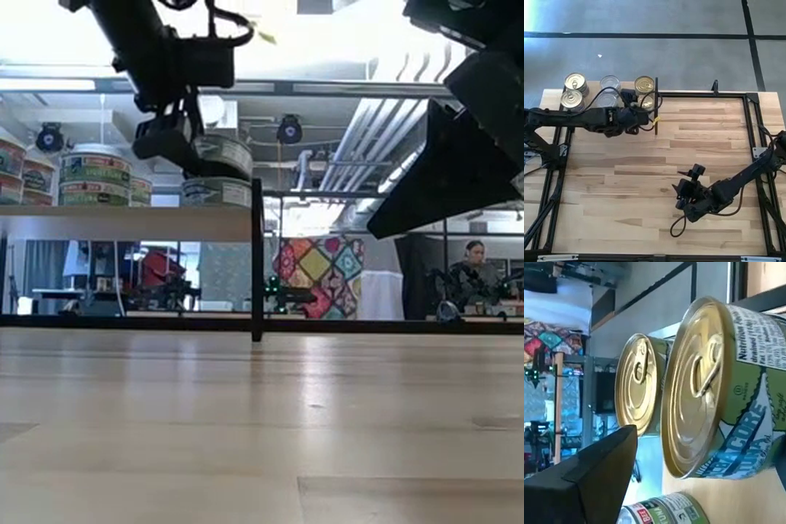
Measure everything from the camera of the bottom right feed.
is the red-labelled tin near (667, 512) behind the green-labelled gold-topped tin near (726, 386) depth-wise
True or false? True
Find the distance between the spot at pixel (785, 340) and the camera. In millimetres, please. 92
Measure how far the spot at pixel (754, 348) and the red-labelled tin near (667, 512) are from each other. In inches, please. 7.1
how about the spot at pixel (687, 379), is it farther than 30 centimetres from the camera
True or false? False
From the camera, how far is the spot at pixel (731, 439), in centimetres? 8.7
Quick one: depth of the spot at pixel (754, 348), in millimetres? 88
